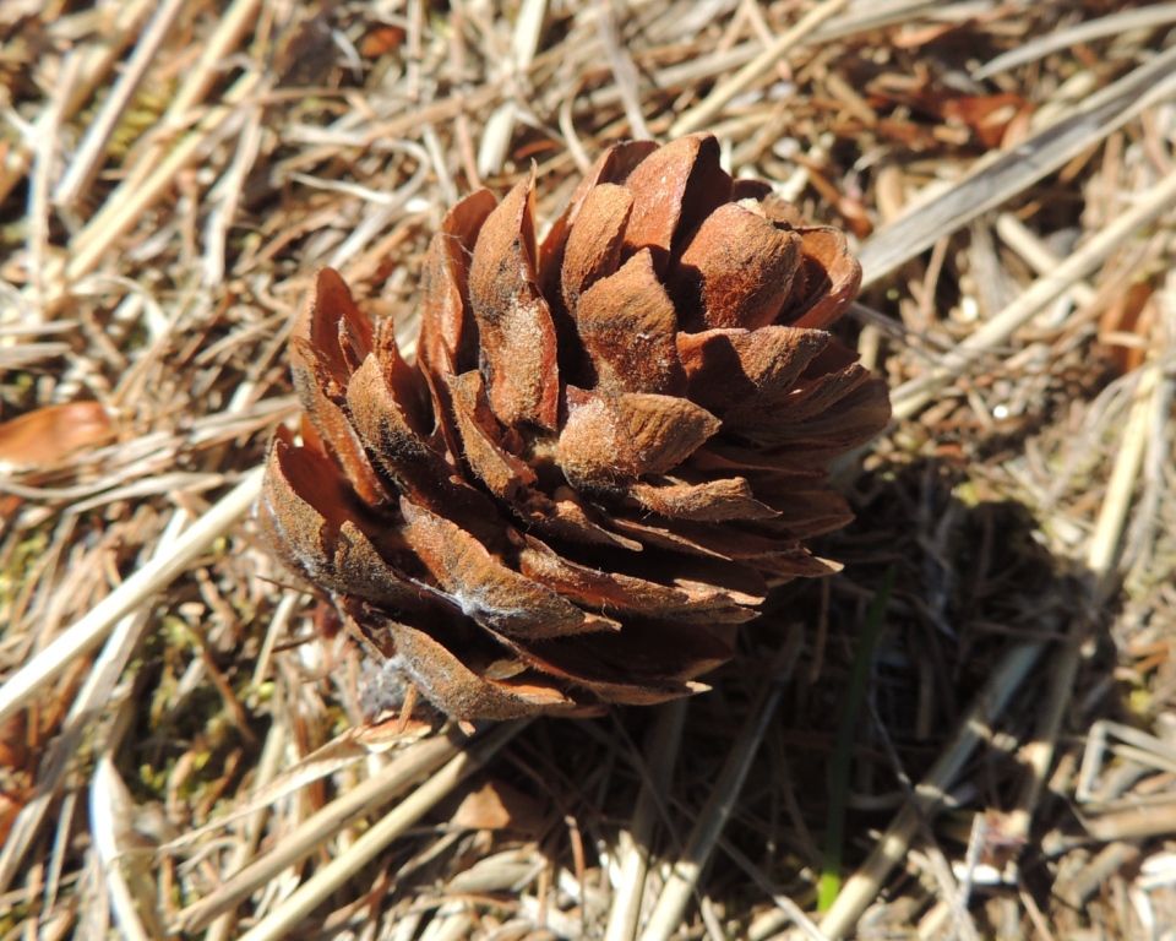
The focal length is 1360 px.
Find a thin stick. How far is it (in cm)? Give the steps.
Location: (1099, 593)
Opposite edges: (1014, 836), (1154, 365)
Size in the image = sqrt((1154 - 1014)**2 + (836 - 365)**2) = 491 px
True size ~ 2.7 cm
Depth = focal length * true size / size in the image = 1360 * 2.7 / 491 = 7.5 cm
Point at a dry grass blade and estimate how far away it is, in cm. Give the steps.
Location: (326, 826)
Opposite edges: (179, 926), (458, 733)
Size in the image = sqrt((458 - 179)**2 + (926 - 733)**2) = 339 px
True size ~ 1.7 cm
Depth = focal length * true size / size in the image = 1360 * 1.7 / 339 = 6.8 cm
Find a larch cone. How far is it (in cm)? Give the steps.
Location: (577, 439)
Opposite edges: (342, 610), (842, 243)
Size in the image = sqrt((842 - 342)**2 + (610 - 243)**2) = 620 px
True size ~ 2.6 cm
Depth = focal length * true size / size in the image = 1360 * 2.6 / 620 = 5.7 cm
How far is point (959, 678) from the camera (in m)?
0.07
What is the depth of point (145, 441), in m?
0.07
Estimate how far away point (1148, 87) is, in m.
0.08
